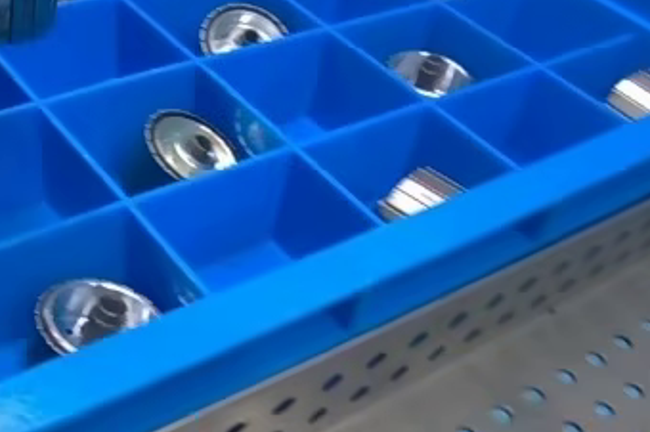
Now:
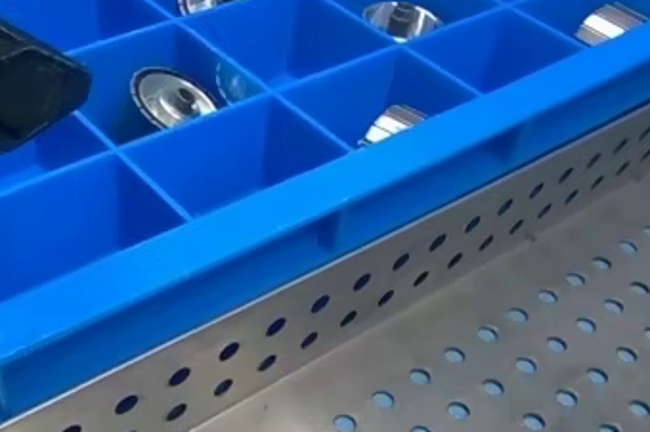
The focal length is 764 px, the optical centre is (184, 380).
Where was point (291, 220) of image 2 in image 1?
[309, 304]
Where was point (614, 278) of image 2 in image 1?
[634, 359]
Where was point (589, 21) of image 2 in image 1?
[623, 87]
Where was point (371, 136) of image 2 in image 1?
[395, 201]
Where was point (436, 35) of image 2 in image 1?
[466, 93]
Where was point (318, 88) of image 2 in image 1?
[343, 145]
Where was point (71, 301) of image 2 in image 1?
[71, 385]
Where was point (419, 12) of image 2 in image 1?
[449, 65]
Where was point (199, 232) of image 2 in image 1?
[214, 312]
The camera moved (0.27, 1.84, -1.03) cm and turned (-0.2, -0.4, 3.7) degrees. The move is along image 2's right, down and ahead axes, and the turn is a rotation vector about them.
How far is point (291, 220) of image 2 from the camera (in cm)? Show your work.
Same point in image 1: (309, 304)
Lens distortion: small
Without the rotation = (309, 304) rotated by (0.2, 0.4, -3.7) degrees = (309, 293)
Shift in y = 293 - 220 = 73 px
Pixels from centre = 293 - 380 = -87 px
Depth = (focal length × move down - pixels from centre × move ahead) / shift = (764 × 1.84 - (-87) × (-1.03)) / 73 = (1405.76 - 89.61) / 73 = 1316.15 / 73 = 18.0 cm
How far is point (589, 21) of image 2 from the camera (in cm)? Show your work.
Same point in image 1: (623, 87)
Lens distortion: small
Without the rotation = (623, 87) rotated by (0.2, 0.4, -3.7) degrees = (611, 55)
Shift in y = 55 - 21 = 34 px
Pixels from centre = 55 - 380 = -325 px
Depth = (focal length × move down - pixels from centre × move ahead) / shift = (764 × 1.84 - (-325) × (-1.03)) / 34 = (1405.76 - 334.75) / 34 = 1071.01 / 34 = 31.5 cm
